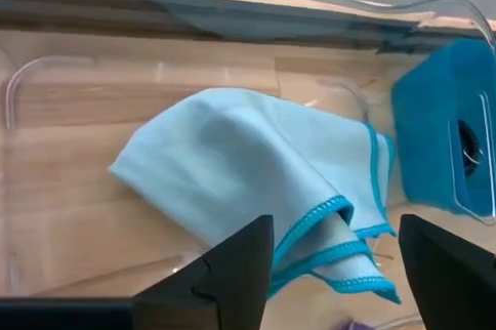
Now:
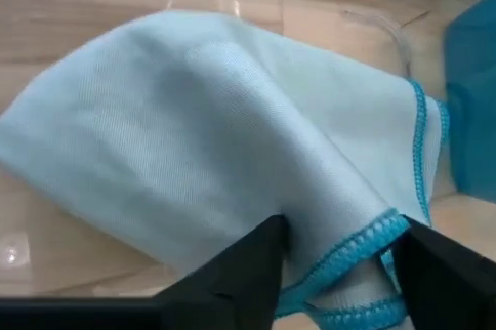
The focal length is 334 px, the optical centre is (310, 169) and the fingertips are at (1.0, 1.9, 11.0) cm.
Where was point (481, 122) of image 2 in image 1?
[416, 150]
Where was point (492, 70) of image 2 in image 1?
[419, 115]
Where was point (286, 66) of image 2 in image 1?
[282, 117]
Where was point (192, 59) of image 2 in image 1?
[227, 116]
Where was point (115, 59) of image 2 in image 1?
[184, 118]
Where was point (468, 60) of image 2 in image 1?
[407, 109]
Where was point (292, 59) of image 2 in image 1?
[286, 113]
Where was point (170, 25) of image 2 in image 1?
[214, 96]
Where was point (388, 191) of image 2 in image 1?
[354, 196]
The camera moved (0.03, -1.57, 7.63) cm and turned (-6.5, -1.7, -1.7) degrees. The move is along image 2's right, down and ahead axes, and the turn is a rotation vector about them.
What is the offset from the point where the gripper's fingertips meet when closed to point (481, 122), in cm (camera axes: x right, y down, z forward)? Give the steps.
Same point in image 1: (416, 150)
Lens distortion: small
Without the rotation = (416, 150) rotated by (6.5, 1.7, 1.7) degrees = (430, 115)
Disparity in x = 430 - 481 = -51 px
Pixels from centre = 430 - 310 = 120 px
Depth = (focal length · move right - pixels from centre · move ahead) / disparity = (334 · 0.03 - 120 · 7.63) / (-51) = (10.02 - 915.6) / (-51) = -905.58 / (-51) = 17.8 cm
Right of the camera = (x - centre x) · depth / focal length = (481 - 310) · 17.8 / 334 = 9.1 cm
Down from the camera = (y - centre y) · depth / focal length = (122 - 169) · 17.8 / 334 = -2.5 cm
Offset = (right, down, depth) - fingertips = (9.1, -2.5, 17.8) - (1.0, 1.9, 11.0) = (8.1, -4.4, 6.8) cm
Between the fingers? no
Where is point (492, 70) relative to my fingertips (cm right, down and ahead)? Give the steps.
Same point in image 1: (419, 115)
Lens distortion: small
Without the rotation = (419, 115) rotated by (6.5, 1.7, 1.7) degrees = (435, 78)
Disparity in x = 435 - 492 = -57 px
Pixels from centre = 435 - 310 = 125 px
Depth = (focal length · move right - pixels from centre · move ahead) / disparity = (334 · 0.03 - 125 · 7.63) / (-57) = (10.02 - 953.75) / (-57) = -943.73 / (-57) = 16.6 cm
Right of the camera ≈ 9.2 cm
Down from the camera ≈ -5.0 cm
Offset = (right, down, depth) - fingertips = (9.2, -5.0, 16.6) - (1.0, 1.9, 11.0) = (8.2, -6.9, 5.6) cm
Between the fingers? no
